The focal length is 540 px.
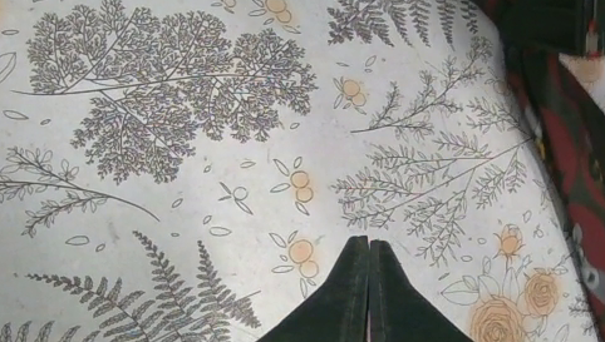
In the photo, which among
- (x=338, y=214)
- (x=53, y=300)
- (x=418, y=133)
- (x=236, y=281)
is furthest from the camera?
(x=418, y=133)

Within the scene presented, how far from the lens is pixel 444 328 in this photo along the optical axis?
8.5 centimetres

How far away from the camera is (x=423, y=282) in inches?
11.48

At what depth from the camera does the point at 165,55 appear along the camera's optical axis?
0.272m

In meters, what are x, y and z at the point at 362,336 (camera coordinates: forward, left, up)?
(0.084, -0.009, -0.026)

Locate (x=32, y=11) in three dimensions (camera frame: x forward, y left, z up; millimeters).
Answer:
(258, 118, 70)

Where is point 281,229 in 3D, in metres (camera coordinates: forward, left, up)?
(0.273, 0.009, -0.029)

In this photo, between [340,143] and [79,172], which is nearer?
[79,172]

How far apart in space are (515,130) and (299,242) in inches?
6.35

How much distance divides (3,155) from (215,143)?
3.41 inches

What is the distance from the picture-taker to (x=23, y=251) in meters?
0.238

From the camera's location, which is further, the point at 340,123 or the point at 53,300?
the point at 340,123

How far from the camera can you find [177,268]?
0.254m

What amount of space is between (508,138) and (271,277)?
0.572 feet

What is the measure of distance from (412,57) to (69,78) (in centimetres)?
18.1

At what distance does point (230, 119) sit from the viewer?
0.905 ft

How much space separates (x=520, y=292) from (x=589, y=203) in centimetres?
7.6

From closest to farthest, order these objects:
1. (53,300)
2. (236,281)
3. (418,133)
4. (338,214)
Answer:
(53,300) → (236,281) → (338,214) → (418,133)

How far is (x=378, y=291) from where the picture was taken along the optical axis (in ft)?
0.338

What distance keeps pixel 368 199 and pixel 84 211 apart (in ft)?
0.446

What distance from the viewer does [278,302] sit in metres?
0.265

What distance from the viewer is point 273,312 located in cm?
26.3

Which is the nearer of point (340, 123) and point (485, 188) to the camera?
point (340, 123)
